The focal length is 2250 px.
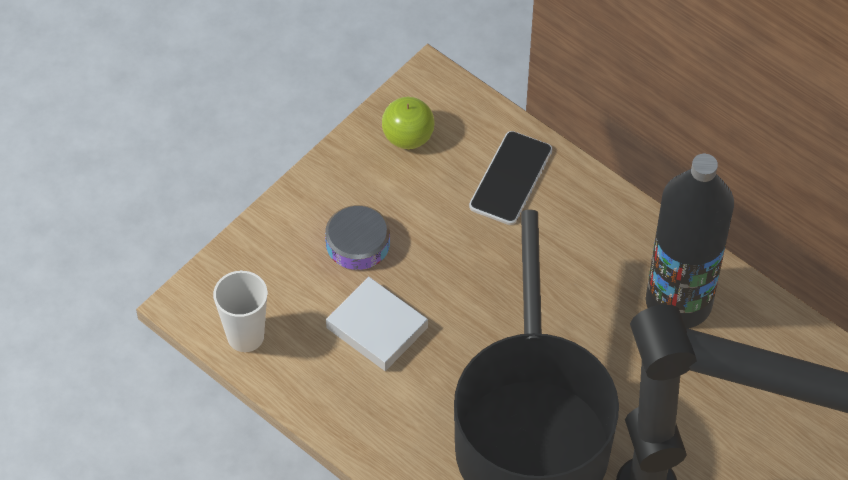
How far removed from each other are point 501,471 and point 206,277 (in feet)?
1.710

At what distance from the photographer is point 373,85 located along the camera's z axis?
3.940 metres

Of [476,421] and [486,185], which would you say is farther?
[486,185]

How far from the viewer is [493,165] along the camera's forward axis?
3050 millimetres

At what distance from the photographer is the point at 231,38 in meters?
3.995

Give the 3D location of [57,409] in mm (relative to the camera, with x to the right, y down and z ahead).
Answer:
(-583, 270, 3588)

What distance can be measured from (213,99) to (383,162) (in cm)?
92.5

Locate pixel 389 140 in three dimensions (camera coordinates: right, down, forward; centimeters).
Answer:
(-4.7, -13.5, 305.1)

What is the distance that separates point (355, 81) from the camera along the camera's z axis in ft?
12.941

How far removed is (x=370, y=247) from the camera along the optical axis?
294.6 cm

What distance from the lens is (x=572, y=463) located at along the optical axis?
9.219ft

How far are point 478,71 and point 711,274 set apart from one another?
1.211 m

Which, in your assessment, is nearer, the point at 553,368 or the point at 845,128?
the point at 553,368

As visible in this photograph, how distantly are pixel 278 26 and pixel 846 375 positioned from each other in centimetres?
175.4

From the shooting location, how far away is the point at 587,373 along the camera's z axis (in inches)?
110.34

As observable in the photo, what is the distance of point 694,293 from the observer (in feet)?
9.345

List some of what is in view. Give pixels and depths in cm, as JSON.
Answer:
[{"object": "can", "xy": [357, 237], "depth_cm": 295.4}, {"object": "cup", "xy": [242, 309], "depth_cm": 290.0}]

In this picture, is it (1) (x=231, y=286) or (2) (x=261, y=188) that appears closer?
(1) (x=231, y=286)
